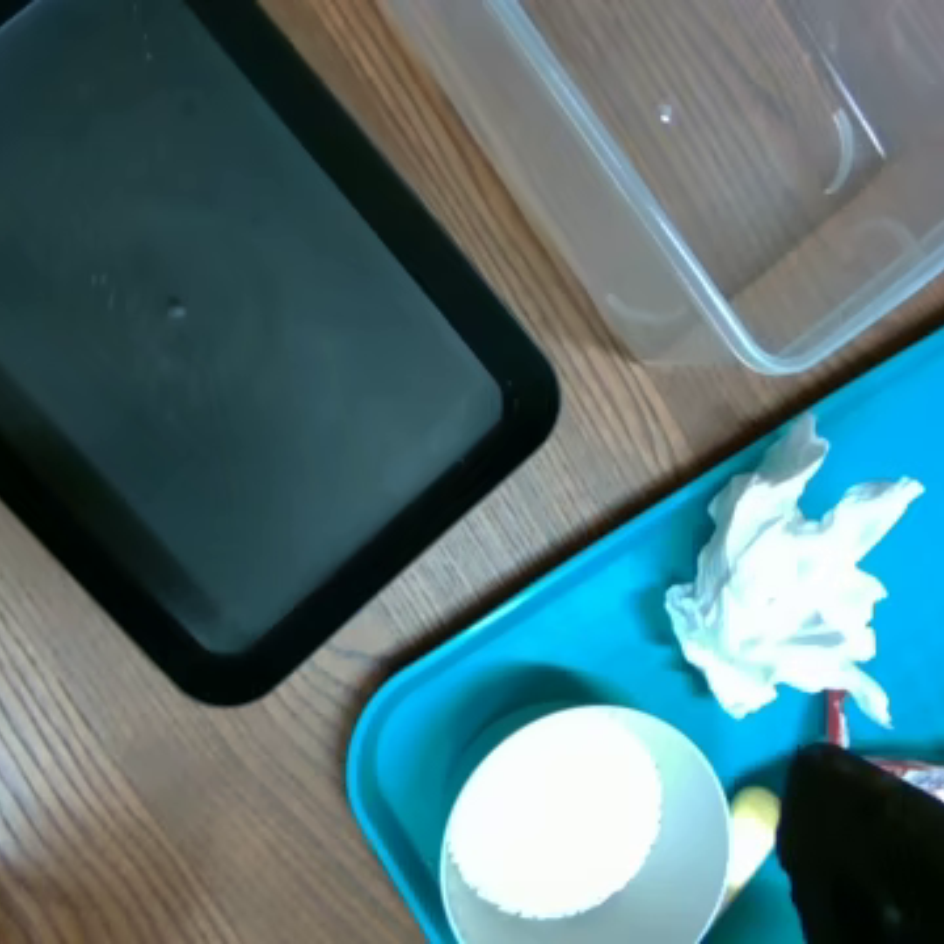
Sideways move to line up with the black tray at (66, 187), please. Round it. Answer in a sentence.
The sideways correction needed to align the end effector with the black tray is 12 cm to the left.
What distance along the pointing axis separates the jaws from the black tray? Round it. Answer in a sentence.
Along where the gripper points, the separation between its tips and the black tray is 28 cm.
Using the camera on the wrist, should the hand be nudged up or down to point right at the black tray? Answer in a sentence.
To aim directly at the black tray, the end effector must shift, in its own camera frame, up.
